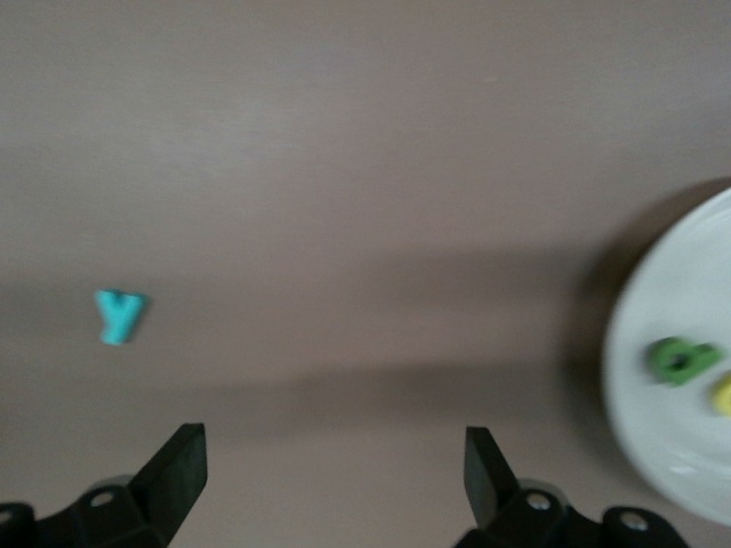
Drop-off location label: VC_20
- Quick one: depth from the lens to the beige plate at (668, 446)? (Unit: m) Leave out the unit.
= 0.249
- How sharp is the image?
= The image is somewhat blurry and soft, with little fine detail.
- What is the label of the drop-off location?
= The drop-off location label is VC_20.
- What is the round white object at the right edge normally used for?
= It looks like a plate, which is normally used for holding or serving food.
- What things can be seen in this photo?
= Teal letter Y, white plate, green piece, yellow piece, black gripper fingers.
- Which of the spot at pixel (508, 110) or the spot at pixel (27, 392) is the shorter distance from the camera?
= spot at pixel (508, 110)
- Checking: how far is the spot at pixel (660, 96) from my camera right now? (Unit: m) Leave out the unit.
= 0.227
